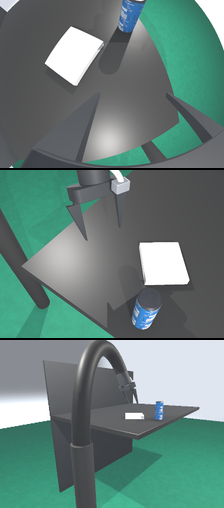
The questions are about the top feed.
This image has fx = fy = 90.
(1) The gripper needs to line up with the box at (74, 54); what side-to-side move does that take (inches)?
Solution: 5.6 in left
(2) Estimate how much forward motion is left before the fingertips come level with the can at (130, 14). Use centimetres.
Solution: 10.8 cm
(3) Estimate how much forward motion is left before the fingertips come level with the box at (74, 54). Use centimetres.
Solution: 12.3 cm
